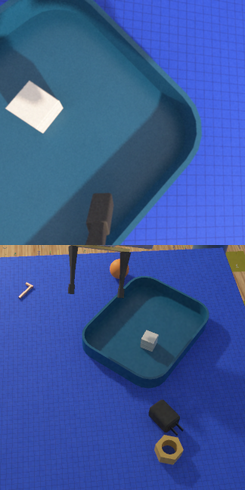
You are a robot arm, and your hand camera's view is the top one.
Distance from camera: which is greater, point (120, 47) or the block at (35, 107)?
Point (120, 47).
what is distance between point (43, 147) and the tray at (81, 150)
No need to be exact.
3 cm.
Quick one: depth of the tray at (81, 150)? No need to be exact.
21 cm.
